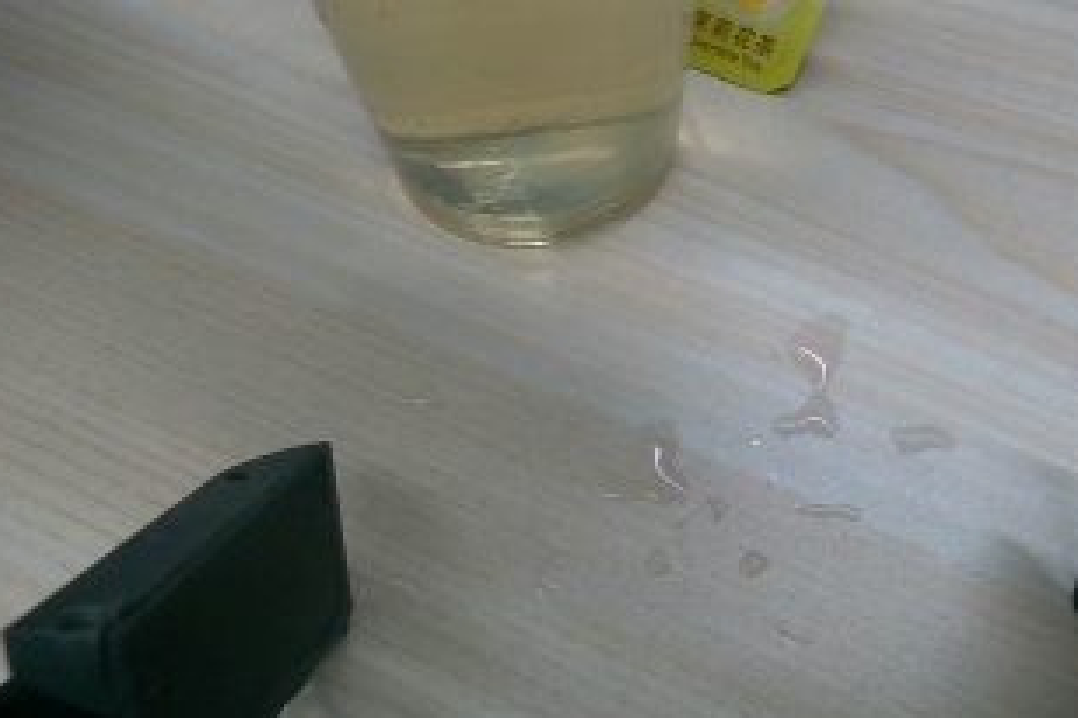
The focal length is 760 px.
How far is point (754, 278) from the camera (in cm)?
12.2
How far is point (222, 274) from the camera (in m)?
0.124
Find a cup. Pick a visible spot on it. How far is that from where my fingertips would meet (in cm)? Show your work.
Where the fingertips would meet: at (699, 464), depth: about 11.2 cm
Cup: at (509, 113), depth: about 10.5 cm
Ahead = object depth - fingertip depth = 10.5 - 11.2 = -0.7 cm
Right of the fingertips: about -2.7 cm
Down from the fingertips: about -4.9 cm
Total distance = sqrt(ahead^2 + right^2 + down^2) = sqrt((-0.7)^2 + (-2.7)^2 + (-4.9)^2) = 5.6 cm
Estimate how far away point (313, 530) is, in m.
0.075
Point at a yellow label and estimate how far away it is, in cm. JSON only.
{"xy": [750, 40], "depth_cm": 13.6}
